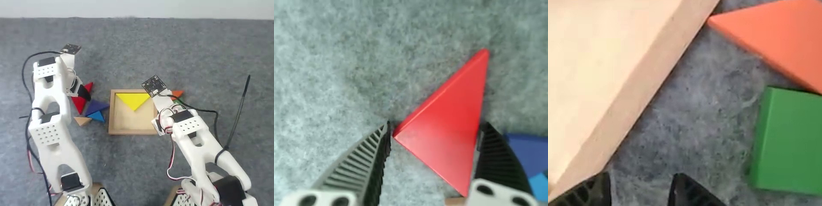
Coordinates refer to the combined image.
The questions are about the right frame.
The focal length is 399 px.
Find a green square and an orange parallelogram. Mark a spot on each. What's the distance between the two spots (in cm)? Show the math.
Green square: at (807, 139), depth ≈ 14.0 cm
Orange parallelogram: at (807, 43), depth ≈ 13.6 cm
Gap in the image plane ≈ 3.2 cm
Depth gap = 14.0 - 13.6 = 0.4 cm
Total distance = √(gap in the image plane² + depth gap²) = √(3.2² + 0.4²) = 3.2 cm
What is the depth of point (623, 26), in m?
0.14
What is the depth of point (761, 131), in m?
0.14
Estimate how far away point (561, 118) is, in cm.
13.8
